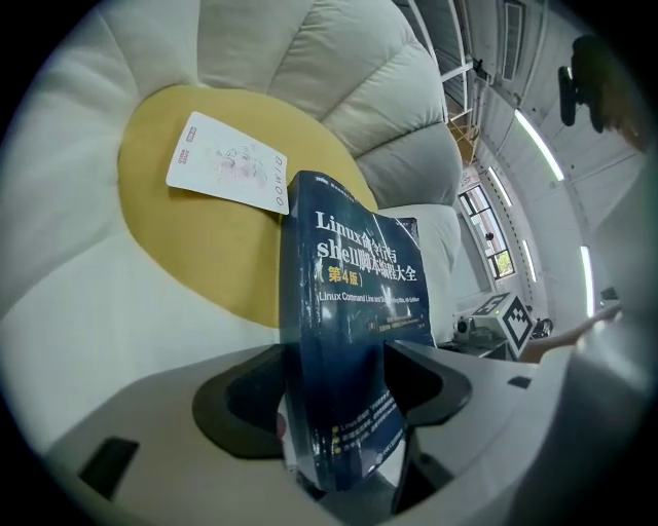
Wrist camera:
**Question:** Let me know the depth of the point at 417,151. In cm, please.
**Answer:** around 28.3 centimeters

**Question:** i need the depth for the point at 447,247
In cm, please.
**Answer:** around 27.3 centimeters

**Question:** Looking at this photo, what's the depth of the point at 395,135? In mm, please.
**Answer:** around 273 millimeters

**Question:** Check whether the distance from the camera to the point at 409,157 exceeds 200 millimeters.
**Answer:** yep

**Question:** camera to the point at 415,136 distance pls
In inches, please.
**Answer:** around 10.6 inches

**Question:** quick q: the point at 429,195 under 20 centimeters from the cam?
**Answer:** nope

